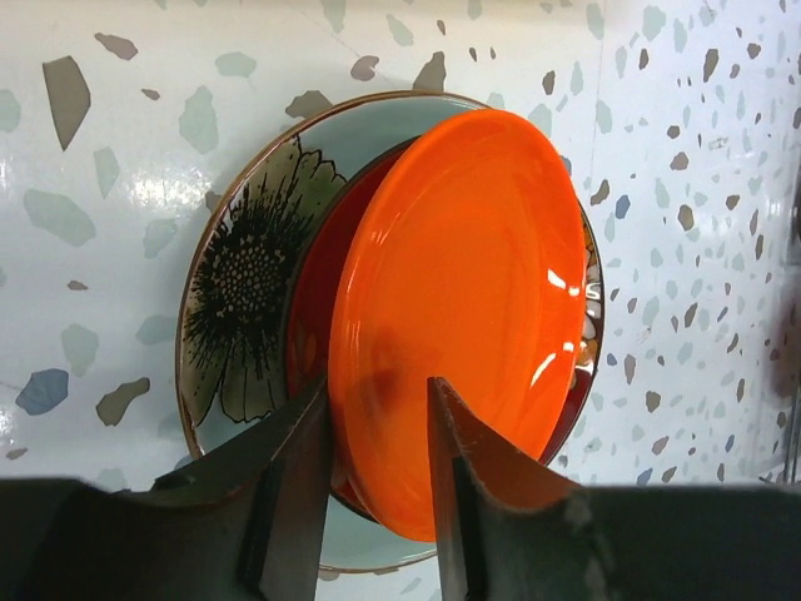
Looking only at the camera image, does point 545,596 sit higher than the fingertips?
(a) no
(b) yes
a
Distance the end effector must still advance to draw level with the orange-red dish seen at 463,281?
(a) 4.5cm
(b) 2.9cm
a
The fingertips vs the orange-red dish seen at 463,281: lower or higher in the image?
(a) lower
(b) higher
a
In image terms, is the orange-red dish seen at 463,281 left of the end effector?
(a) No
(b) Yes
a
